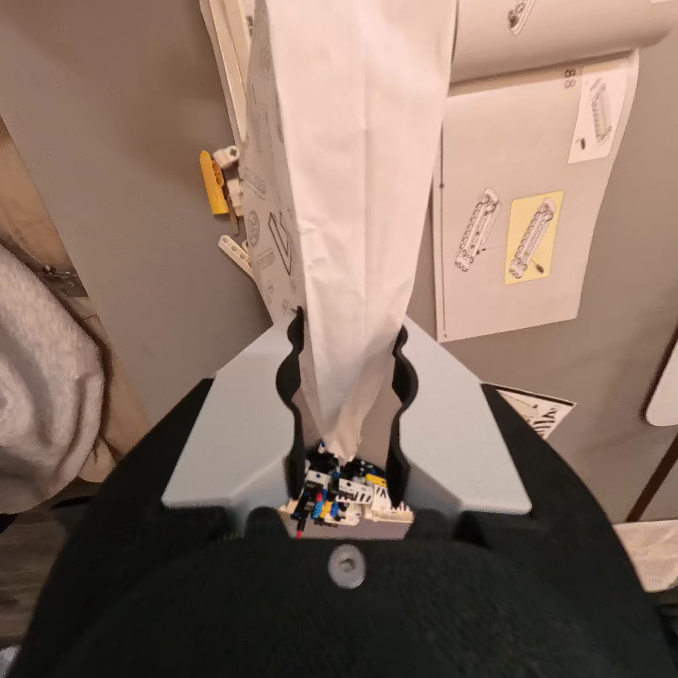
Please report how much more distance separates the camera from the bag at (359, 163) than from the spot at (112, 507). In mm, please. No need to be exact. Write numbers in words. Twenty-five millimetres
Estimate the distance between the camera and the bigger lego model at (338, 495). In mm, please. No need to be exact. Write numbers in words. Three hundred five millimetres
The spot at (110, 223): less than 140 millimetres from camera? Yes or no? No
